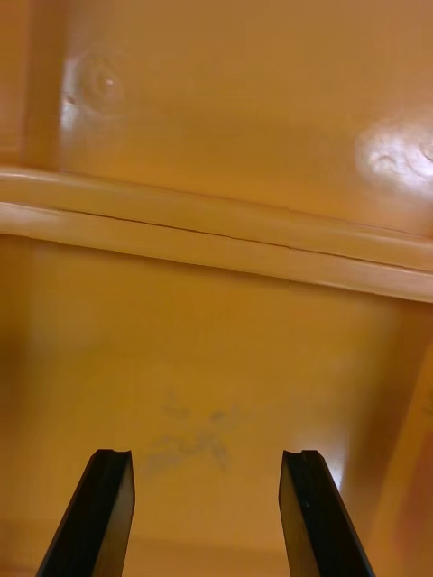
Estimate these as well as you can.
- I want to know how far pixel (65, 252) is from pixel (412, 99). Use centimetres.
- Just about 23.7 centimeters.
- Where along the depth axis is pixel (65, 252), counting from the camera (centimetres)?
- 22.9 centimeters from the camera.
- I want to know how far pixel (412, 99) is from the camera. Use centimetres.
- Roughly 21.7 centimeters from the viewpoint.
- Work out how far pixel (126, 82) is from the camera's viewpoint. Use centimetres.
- That's 21.0 centimeters.
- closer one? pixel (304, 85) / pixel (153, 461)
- Pixel (304, 85) is nearer.
